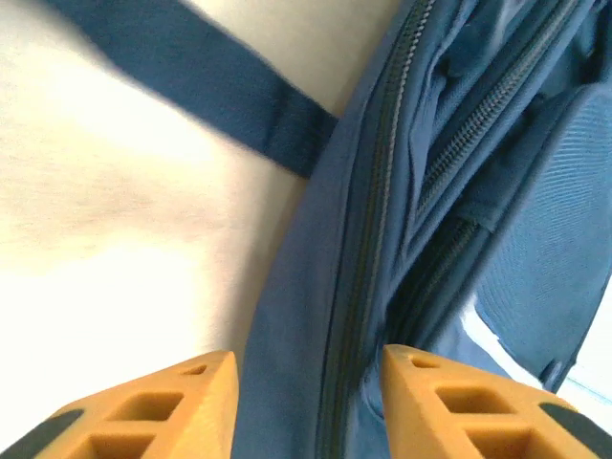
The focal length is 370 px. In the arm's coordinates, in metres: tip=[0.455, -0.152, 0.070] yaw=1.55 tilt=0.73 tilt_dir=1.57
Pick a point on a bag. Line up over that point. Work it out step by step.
Bag: at (449, 234)
Spot straight below the gripper: (208, 280)
Offset right in the image ≈ 0.051 m
Offset up in the image ≈ 0.022 m
Image right, in the arm's axes = (cos(yaw), sin(yaw)) = (cos(1.55), sin(1.55)) = (0.021, 1.000)
Image up, in the arm's axes = (-sin(yaw), cos(yaw)) = (-1.000, 0.021)
Move = offset right × image right + offset up × image up = 0.051 × (0.021, 1.000) + 0.022 × (-1.000, 0.021) = (-0.021, 0.051) m
Target = tip + move = (0.455, -0.152) + (-0.021, 0.051) = (0.434, -0.101) m
Length of the move = √((-0.021)² + 0.051²) = 0.055 m
Lined up before the move (within 0.02 m)? 0.055 ≥ 0.02, so no
